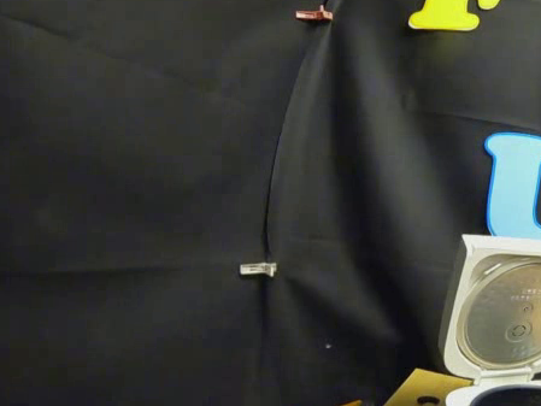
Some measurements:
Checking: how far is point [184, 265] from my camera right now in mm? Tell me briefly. Roughly 794 mm from the viewpoint.
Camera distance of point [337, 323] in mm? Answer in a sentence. That's 931 mm.
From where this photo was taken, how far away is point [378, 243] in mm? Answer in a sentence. That's 878 mm.
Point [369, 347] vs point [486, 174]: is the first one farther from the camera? Yes.
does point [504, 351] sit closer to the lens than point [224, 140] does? Yes.
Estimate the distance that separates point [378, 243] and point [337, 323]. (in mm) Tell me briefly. Just about 260 mm.
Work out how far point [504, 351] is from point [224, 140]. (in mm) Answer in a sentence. I'd say 714 mm.
